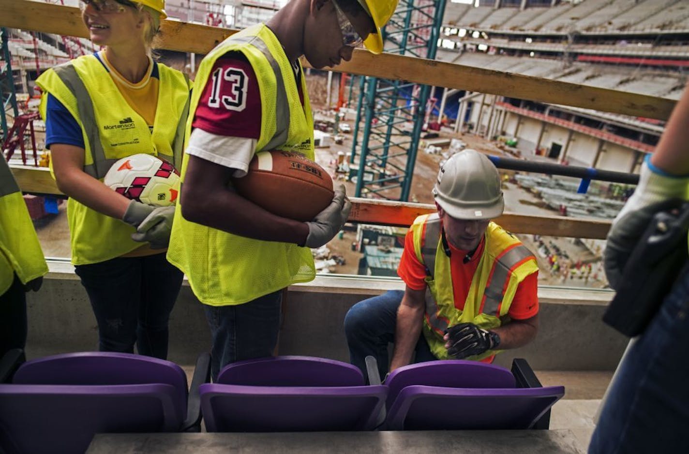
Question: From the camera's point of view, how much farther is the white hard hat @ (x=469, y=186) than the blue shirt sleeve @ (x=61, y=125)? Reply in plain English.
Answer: I'd say 0.23 meters.

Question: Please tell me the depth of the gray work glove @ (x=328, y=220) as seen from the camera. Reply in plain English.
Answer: I'd say 1.36 meters.

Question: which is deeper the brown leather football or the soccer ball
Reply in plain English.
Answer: The soccer ball is the farther one.

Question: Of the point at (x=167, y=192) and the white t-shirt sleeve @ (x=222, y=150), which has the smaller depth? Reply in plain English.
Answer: The white t-shirt sleeve @ (x=222, y=150) is closer to the camera.

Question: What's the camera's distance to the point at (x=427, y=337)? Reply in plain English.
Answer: Estimated at 1.92 meters.

